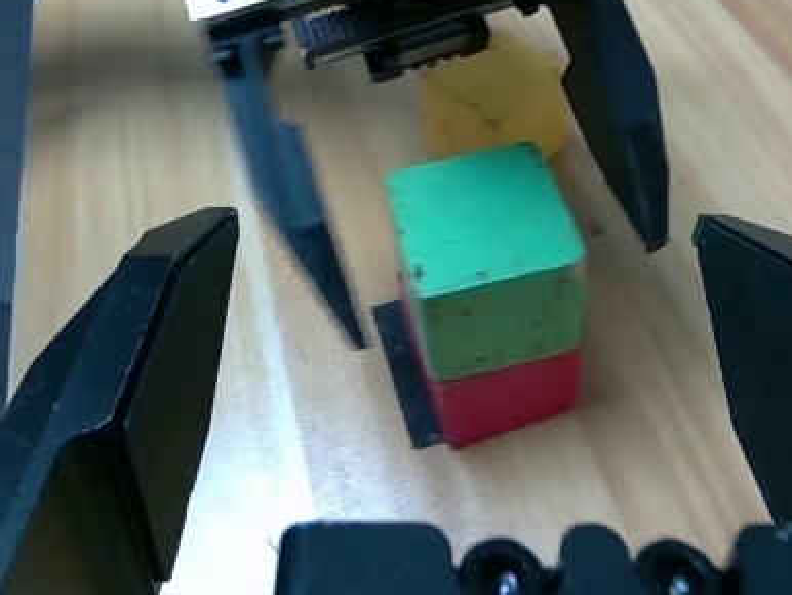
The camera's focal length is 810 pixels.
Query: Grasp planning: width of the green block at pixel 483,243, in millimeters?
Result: Maybe 42mm.
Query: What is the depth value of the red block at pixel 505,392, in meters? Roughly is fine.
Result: 0.22m, roughly.
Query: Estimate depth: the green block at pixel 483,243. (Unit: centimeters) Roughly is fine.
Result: Somewhere near 19cm.
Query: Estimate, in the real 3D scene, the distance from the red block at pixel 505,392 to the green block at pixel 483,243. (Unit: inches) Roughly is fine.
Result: roughly 2in
